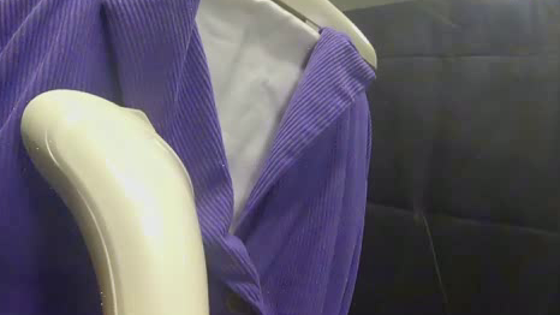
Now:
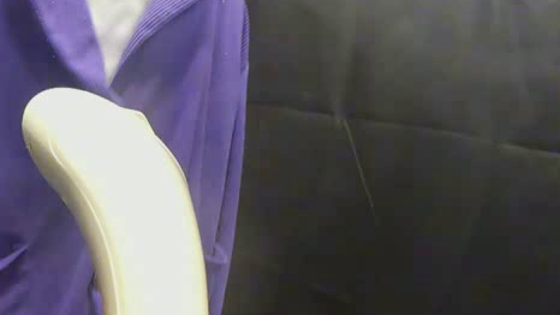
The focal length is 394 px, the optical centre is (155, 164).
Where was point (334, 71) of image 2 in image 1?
[415, 161]
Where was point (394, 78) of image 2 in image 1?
[477, 170]
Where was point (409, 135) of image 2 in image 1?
[489, 232]
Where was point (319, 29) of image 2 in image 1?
[399, 113]
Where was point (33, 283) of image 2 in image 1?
out of view
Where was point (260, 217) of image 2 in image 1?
out of view
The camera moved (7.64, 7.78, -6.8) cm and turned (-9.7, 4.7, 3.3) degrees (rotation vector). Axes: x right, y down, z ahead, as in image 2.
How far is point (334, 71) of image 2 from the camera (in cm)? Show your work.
In image 1: (415, 161)
Lens distortion: too large to triangulate
Estimated depth ≈ 77.0 cm
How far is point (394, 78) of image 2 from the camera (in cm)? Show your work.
In image 1: (477, 170)
Lens distortion: too large to triangulate
Estimated depth ≈ 66.1 cm
